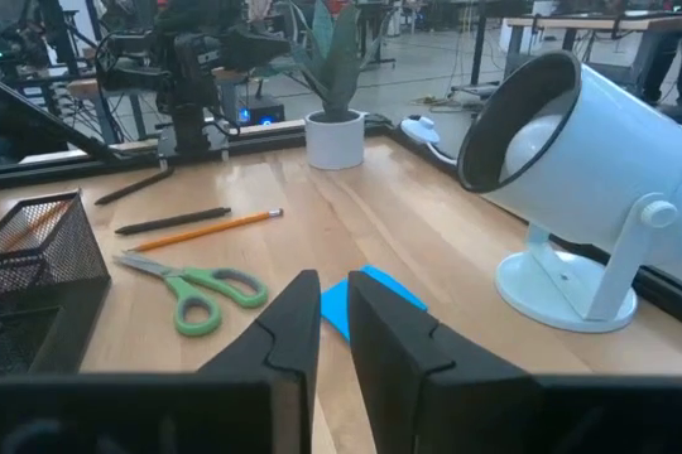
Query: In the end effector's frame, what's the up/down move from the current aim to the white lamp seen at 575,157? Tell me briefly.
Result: A correction of 0.9 centimeters up.
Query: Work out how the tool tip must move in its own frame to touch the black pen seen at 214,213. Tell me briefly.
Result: You'd move 12.3 centimeters left, 11.6 centimeters down and 40.8 centimeters forward.
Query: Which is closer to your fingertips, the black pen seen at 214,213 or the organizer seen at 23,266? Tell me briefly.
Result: The organizer is nearest.
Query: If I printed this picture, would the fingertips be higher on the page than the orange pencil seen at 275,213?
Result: No.
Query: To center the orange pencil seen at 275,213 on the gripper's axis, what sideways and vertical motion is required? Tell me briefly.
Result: Move the gripper 4.2 centimeters left and 11.3 centimeters down.
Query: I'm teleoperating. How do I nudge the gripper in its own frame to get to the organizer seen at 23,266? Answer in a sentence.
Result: It's 21.6 centimeters left, 7.8 centimeters down and 17.5 centimeters forward in the gripper's frame.
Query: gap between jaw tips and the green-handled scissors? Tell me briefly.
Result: Looks like 32.8 centimeters.
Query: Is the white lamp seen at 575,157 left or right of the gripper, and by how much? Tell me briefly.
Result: Roughly 15.5 centimeters right.
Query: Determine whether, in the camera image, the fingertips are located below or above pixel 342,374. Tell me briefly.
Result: In the camera image, the fingertips are above pixel 342,374.
